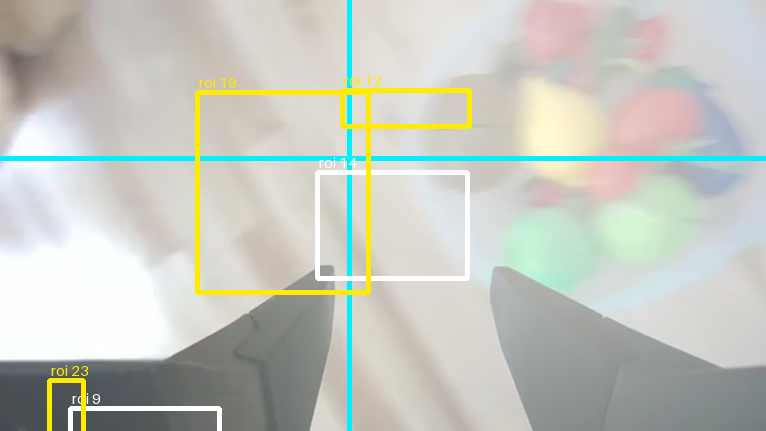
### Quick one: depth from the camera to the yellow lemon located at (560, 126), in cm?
I'd estimate 19.1 cm.

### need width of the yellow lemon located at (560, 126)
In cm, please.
About 4.5 cm, judging by the image.

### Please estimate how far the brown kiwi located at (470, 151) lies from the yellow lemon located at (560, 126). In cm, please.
Just about 4.5 cm.

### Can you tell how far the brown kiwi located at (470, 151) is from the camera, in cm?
Maybe 20.1 cm.

